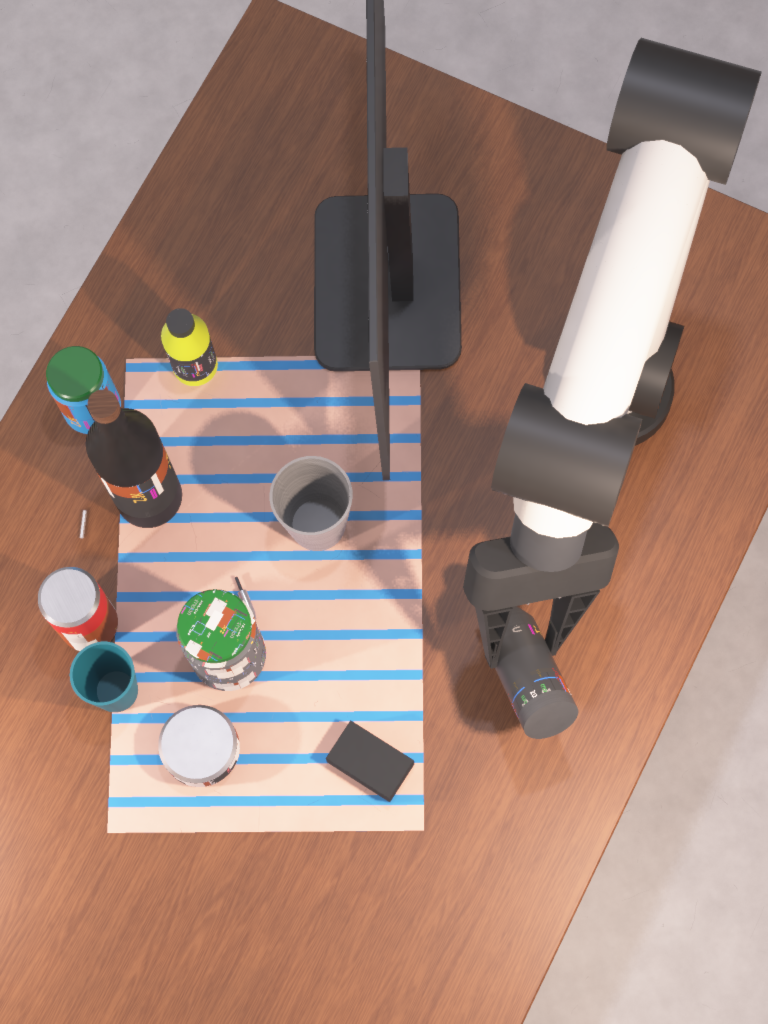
<question>Could you estimate how far the can at (x=77, y=607) is from the camera? Reply in plain English.</question>
<answer>About 202 cm from the camera.</answer>
<question>What is the distance between the camera and the bottle at (x=534, y=679)? Reply in plain English.</question>
<answer>It's roughly 195 cm from the lens.</answer>
<question>How far back from the lens is the jar at (x=221, y=639)? Reply in plain English.</question>
<answer>Roughly 198 cm from the viewpoint.</answer>
<question>What's the range from the camera to the spot at (x=425, y=702)? Reply in plain English.</question>
<answer>Close to 210 cm.</answer>
<question>How far away does the box at (x=370, y=761) sit from the point where this was shot? Reply in plain English.</question>
<answer>Around 206 cm.</answer>
